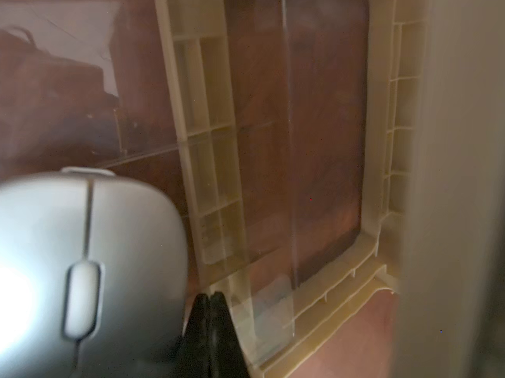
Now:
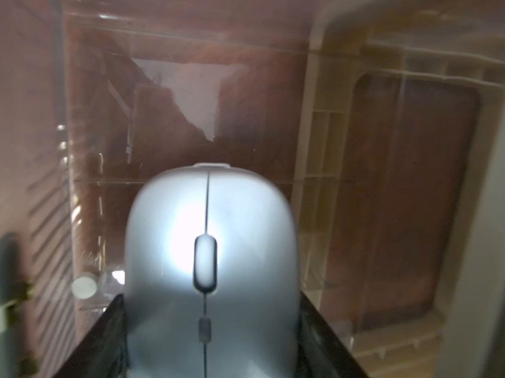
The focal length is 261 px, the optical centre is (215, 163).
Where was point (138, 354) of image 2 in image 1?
out of view
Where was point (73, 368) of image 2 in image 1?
on the gripper
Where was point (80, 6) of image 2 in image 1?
out of view
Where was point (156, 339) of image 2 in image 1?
out of view
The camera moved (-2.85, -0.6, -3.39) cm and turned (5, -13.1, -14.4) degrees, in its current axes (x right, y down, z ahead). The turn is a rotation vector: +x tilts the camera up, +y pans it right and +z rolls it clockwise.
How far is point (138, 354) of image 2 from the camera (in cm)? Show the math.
Match in image 1: out of view, so can't triangulate
Estimated depth ≈ 8.0 cm
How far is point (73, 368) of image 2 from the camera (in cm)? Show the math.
Match in image 1: it moves with the camera, so can't triangulate
Estimated depth ≈ 6.3 cm
